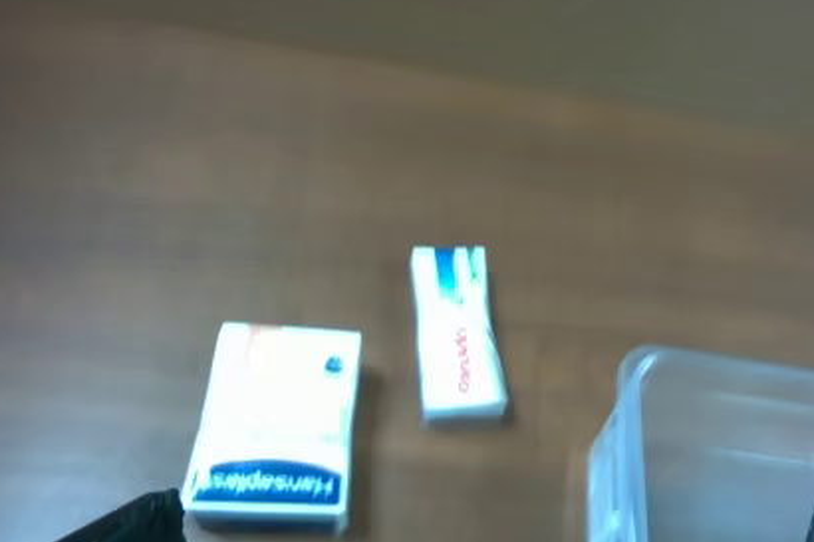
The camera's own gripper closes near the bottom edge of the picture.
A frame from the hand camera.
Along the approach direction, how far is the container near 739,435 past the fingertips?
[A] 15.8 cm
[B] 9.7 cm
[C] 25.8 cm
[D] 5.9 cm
[C]

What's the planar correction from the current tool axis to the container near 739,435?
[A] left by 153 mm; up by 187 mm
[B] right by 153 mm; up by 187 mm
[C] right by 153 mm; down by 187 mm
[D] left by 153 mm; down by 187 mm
[C]

